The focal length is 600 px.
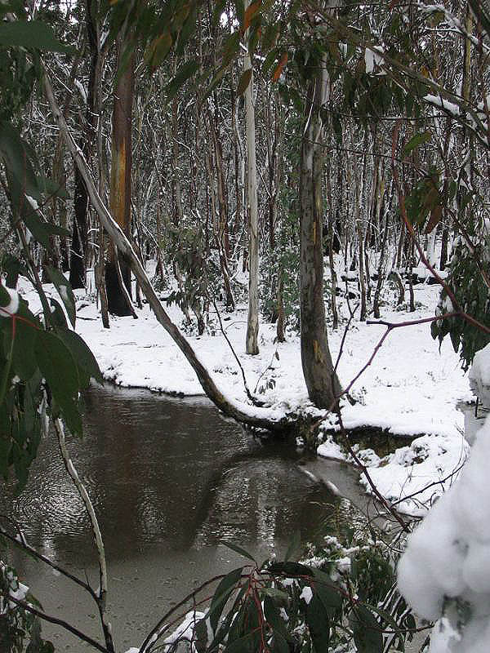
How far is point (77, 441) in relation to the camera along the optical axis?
6.50m

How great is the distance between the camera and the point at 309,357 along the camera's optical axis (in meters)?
6.55

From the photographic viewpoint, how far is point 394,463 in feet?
17.9

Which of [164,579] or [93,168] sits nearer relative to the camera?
[164,579]

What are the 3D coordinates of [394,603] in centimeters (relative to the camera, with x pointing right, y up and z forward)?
(39, -72, 155)

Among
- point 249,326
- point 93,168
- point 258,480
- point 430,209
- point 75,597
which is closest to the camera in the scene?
point 430,209

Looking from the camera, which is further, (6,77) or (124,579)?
(124,579)

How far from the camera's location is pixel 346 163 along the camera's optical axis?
15812mm

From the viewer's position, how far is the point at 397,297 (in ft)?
48.8

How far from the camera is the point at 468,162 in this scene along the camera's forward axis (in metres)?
2.18

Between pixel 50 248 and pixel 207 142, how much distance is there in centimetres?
1368

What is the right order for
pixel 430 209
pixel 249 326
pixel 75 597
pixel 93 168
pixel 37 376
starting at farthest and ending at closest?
pixel 93 168 → pixel 249 326 → pixel 75 597 → pixel 430 209 → pixel 37 376

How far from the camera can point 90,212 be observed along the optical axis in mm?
15914

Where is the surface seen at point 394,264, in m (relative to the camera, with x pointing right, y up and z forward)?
(3.72, 1.53, 14.81)

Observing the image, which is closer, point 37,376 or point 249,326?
point 37,376

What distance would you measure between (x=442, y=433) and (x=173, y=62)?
10572 mm

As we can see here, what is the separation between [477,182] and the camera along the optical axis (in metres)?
12.4

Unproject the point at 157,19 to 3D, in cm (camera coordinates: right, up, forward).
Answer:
(-21, 74, 145)

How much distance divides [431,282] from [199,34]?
30.5 feet

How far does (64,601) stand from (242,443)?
3.04 m

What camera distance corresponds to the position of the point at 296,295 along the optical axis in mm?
10930

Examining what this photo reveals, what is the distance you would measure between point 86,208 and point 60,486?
11.9 m

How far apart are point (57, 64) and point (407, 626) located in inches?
558
